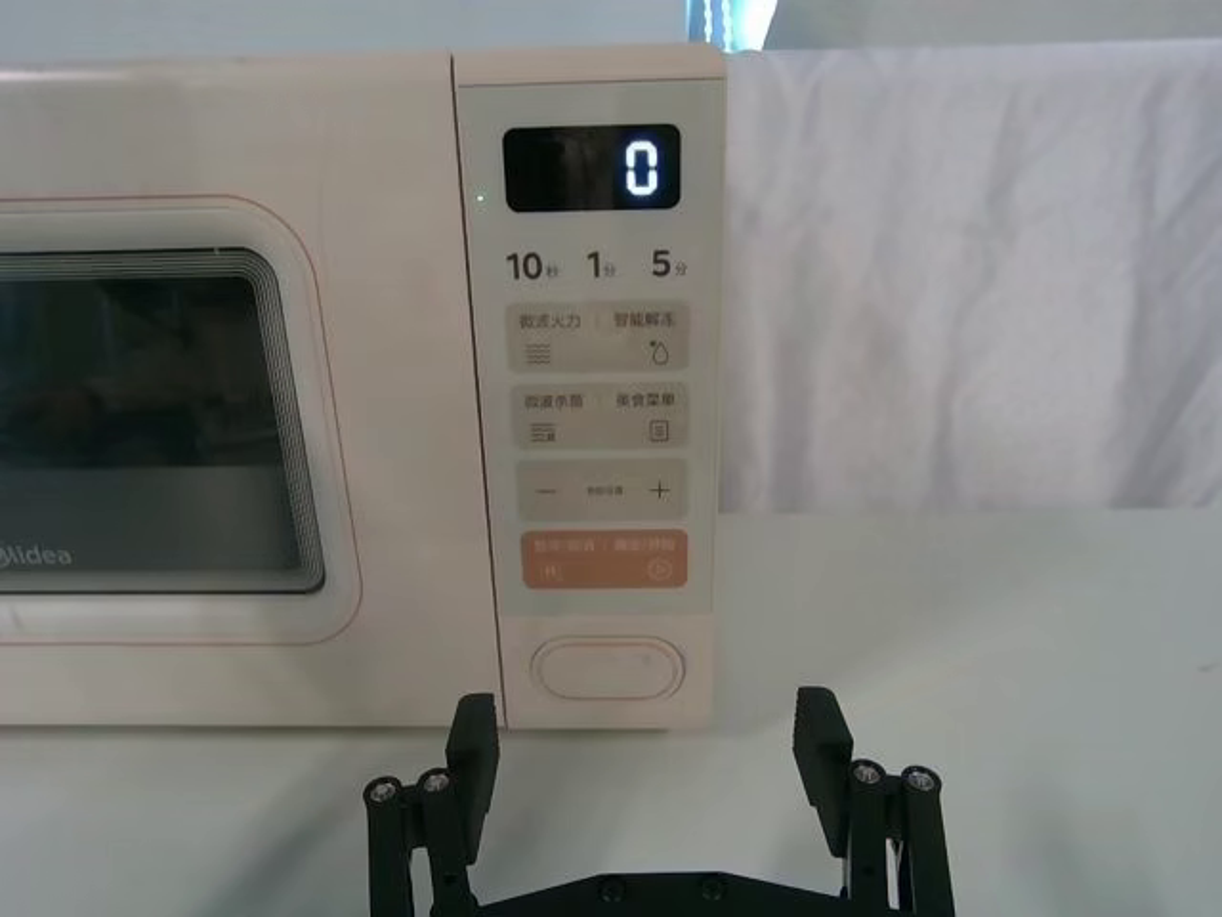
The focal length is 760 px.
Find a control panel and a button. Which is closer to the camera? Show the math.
Control panel: pixel (590, 381), depth ≈ 24.4 cm
Button: pixel (611, 673), depth ≈ 28.5 cm
Depths: 24.4 < 28.5
Closer to the camera: control panel
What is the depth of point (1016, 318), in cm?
56.9
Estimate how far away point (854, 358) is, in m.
0.58
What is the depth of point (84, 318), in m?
0.24
